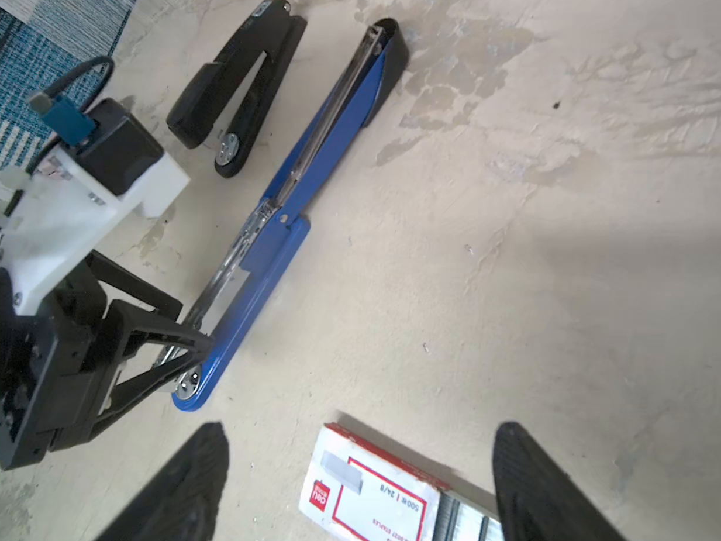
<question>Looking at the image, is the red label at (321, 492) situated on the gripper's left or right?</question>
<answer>left</answer>
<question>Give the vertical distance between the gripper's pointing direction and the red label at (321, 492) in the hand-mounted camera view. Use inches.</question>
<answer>4.4in down</answer>
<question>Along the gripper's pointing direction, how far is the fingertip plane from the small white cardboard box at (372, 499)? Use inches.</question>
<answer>about 1.9in</answer>
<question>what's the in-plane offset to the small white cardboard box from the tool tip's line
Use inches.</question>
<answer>0.3in right / 3.9in down</answer>
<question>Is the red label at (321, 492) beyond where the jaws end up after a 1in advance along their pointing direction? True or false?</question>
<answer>true</answer>
